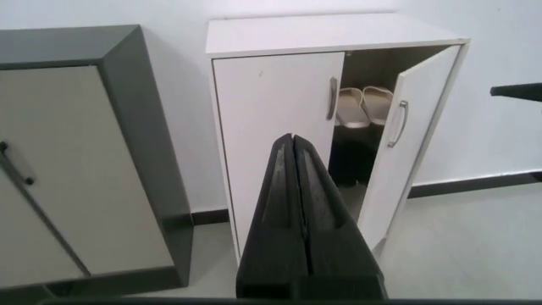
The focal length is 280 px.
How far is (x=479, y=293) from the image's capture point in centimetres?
91.0

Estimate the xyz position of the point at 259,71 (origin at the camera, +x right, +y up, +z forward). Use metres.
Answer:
(-0.023, 0.157, 0.518)

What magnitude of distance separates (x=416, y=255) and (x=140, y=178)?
3.156 ft

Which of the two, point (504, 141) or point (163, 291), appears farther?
point (504, 141)

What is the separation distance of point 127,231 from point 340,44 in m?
0.675

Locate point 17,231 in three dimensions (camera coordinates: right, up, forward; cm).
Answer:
(-61.3, -18.3, 66.3)

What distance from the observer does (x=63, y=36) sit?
59.5 cm

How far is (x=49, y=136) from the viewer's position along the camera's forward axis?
534 millimetres

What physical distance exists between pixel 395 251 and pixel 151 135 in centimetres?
91.3

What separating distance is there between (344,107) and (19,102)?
2.212 feet

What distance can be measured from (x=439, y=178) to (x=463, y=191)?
0.427 ft

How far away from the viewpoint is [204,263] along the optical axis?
99.3 centimetres

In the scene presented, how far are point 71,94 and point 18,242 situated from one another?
46.4 centimetres

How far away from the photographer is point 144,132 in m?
0.653

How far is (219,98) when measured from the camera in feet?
1.750

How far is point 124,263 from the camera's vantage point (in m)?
0.793

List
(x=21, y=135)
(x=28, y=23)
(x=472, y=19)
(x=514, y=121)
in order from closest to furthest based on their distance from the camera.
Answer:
(x=21, y=135), (x=28, y=23), (x=472, y=19), (x=514, y=121)

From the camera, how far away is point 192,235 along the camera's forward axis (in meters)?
1.086

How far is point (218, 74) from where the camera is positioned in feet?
1.663

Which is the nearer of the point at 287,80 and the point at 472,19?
the point at 287,80

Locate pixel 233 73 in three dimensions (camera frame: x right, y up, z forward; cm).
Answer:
(-7.1, 15.2, 51.1)

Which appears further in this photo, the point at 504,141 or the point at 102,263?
the point at 504,141

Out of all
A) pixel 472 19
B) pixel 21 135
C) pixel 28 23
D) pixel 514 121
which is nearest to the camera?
pixel 21 135
